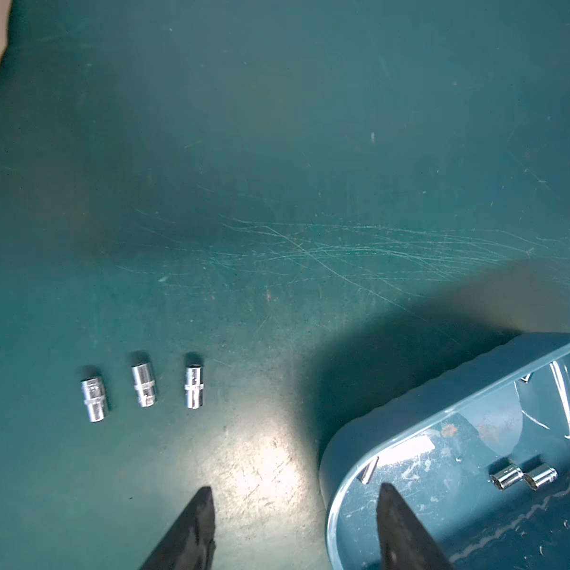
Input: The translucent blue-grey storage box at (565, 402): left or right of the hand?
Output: right
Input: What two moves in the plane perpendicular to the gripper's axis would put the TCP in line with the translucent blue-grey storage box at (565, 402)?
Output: Right 22.2 centimetres; down 10.4 centimetres.
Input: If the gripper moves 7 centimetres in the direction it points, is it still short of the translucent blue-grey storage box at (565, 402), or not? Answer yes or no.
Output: Yes.
